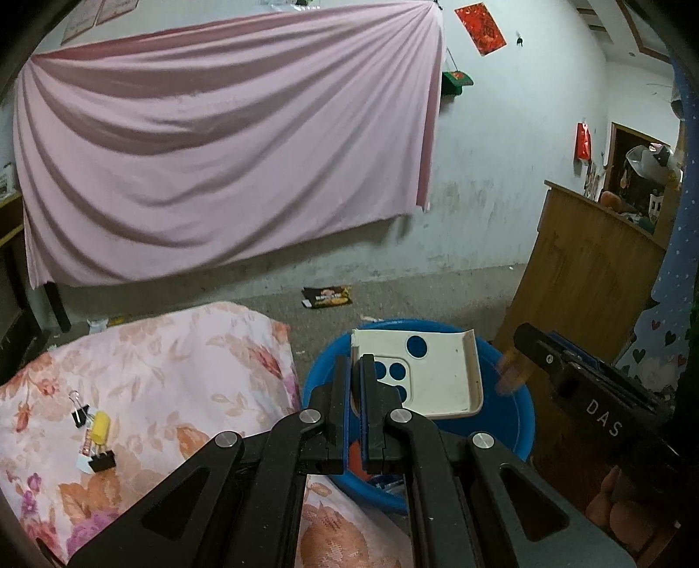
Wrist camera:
### Find the distance between the point at (239, 377) and the camera. (in mm) Roughly is fine. Digits only.
211

### Is it the case that the point at (481, 232) is closer to the camera than the point at (370, 159)? Reply YES or NO.
NO

### What's the depth to the point at (378, 192), in mm? Roughly is fine. Digits only.
1042

### Estimate the distance between the camera and the point at (303, 133). (in mm) Roughly is fine. Digits only.
835

### Give the depth of the point at (433, 130) relative to the camera. (in mm) Roughly is fine. Digits only.
951

### Need depth of the point at (435, 207) from the camera. (in mm) Roughly is fine. Digits only.
1293

